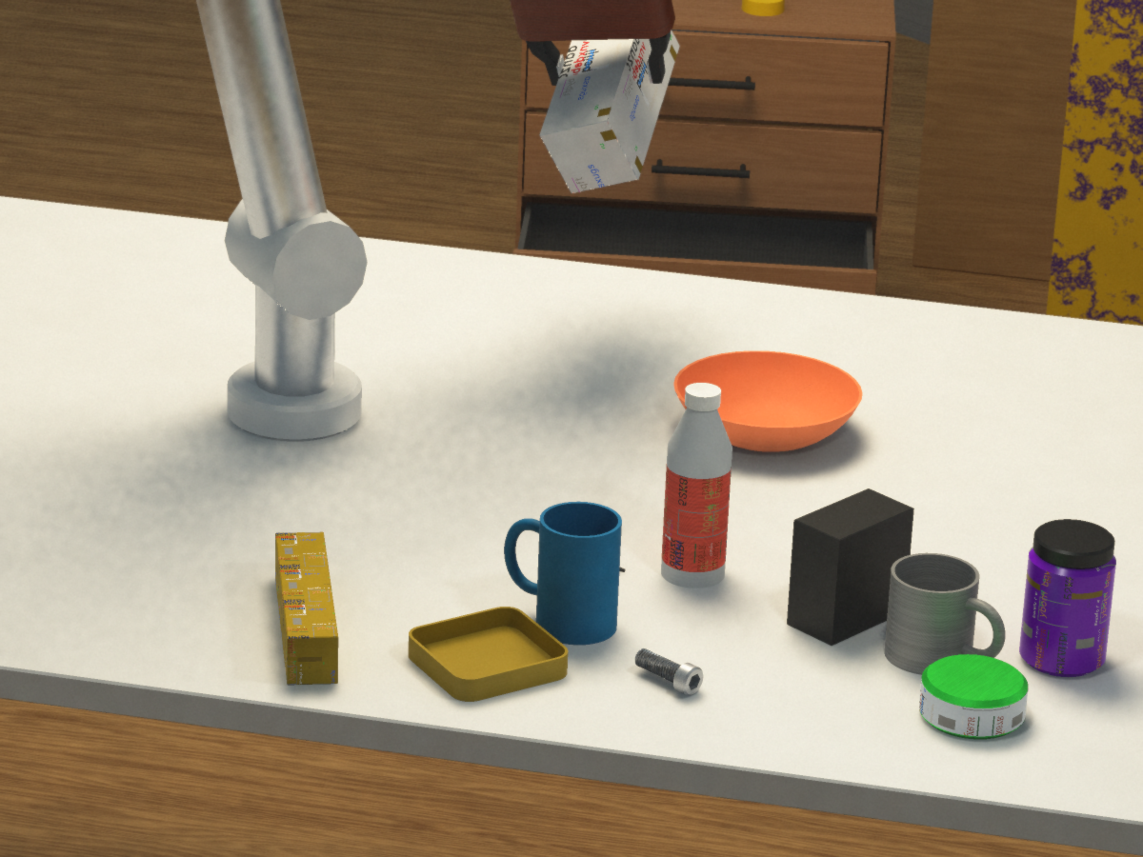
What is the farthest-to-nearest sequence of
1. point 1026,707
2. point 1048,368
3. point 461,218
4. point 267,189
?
point 461,218 → point 1048,368 → point 267,189 → point 1026,707

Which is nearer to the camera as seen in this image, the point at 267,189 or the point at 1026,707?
the point at 1026,707

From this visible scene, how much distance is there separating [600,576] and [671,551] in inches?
5.27

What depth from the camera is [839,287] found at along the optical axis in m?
4.991

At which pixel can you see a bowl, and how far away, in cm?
[774, 397], 349.0 cm

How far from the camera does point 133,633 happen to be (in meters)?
3.039

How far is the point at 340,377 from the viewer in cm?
343.8

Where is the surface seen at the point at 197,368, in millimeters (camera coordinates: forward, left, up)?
(3532, 357, 58)

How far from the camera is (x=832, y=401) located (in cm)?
346.0

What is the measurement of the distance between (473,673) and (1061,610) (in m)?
0.479

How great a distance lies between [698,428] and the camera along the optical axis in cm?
310.0

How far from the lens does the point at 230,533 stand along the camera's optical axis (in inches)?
126.48

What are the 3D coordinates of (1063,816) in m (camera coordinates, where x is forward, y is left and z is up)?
(2.833, -0.376, -0.297)

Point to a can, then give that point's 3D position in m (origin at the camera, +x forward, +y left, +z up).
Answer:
(973, 696), at (2.921, -0.318, -0.212)

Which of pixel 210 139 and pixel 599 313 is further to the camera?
pixel 210 139

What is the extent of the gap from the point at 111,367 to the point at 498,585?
571 mm

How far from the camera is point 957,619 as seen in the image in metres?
3.007

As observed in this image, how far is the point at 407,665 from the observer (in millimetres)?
3007

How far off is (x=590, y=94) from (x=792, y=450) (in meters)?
0.378
